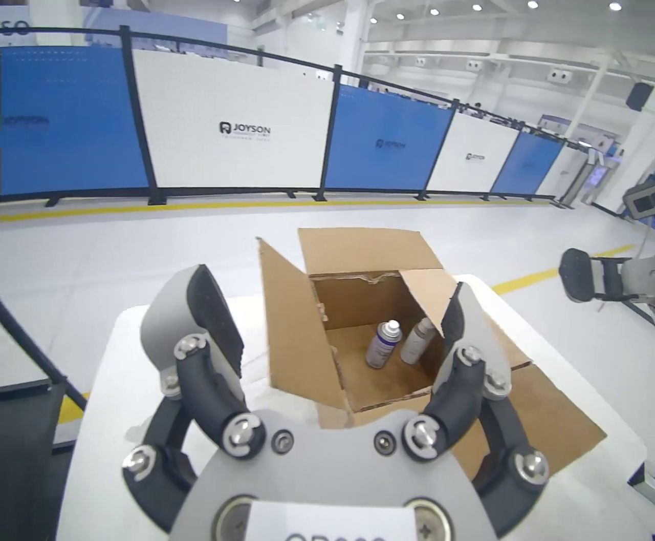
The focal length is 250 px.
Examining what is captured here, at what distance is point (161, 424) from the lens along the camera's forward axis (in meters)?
0.071

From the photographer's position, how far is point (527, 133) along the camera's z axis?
10.032 ft

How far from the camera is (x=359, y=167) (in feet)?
8.483

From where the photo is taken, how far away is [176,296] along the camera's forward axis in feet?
0.279

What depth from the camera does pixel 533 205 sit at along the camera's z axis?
12.714 ft

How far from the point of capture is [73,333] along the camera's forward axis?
1.022 meters

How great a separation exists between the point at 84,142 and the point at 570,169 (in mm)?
6240

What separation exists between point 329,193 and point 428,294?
8.045 feet

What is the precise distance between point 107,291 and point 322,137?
2.035 metres

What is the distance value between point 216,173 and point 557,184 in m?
5.214

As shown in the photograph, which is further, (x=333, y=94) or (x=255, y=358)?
(x=333, y=94)

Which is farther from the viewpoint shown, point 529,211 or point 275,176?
point 529,211

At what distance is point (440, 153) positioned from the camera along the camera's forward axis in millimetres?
2826

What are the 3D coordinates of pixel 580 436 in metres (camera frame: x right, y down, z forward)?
(0.295, 0.198, 0.258)

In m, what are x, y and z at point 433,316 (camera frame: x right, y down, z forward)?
(0.167, 0.076, 0.401)

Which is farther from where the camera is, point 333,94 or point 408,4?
point 408,4

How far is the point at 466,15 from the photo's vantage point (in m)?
4.486
